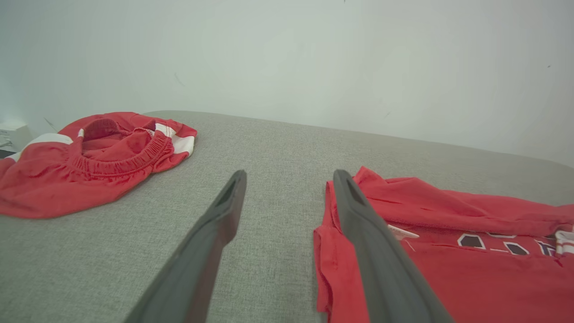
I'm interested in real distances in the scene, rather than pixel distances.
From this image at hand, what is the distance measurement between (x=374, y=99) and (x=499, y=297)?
1.659ft

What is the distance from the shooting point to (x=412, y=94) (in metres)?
0.565

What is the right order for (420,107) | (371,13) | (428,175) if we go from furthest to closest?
(420,107), (371,13), (428,175)

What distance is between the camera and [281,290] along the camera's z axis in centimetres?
16.8

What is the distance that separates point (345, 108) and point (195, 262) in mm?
594

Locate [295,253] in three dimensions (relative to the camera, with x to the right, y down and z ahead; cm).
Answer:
(0.7, 7.4, 19.2)

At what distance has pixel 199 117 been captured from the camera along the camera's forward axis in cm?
42.0

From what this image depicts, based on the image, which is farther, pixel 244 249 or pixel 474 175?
pixel 474 175

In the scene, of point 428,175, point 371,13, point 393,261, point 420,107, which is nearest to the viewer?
point 393,261

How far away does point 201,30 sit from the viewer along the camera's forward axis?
1.678 feet

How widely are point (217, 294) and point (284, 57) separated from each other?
1.739 feet

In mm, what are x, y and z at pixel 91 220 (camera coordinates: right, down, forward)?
(-188, 49, 200)

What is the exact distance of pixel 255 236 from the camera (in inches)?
7.89

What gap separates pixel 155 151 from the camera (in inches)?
10.04

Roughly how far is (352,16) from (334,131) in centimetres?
28.3

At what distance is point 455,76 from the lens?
0.537 m

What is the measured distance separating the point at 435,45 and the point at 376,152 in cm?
37.0

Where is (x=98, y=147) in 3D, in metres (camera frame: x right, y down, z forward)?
(-0.250, -0.029, 0.277)

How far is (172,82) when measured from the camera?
1.892 ft

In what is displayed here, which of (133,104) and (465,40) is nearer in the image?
(465,40)

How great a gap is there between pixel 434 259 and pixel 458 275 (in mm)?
22

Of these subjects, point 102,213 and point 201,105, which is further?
point 201,105

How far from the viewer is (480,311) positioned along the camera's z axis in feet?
0.528
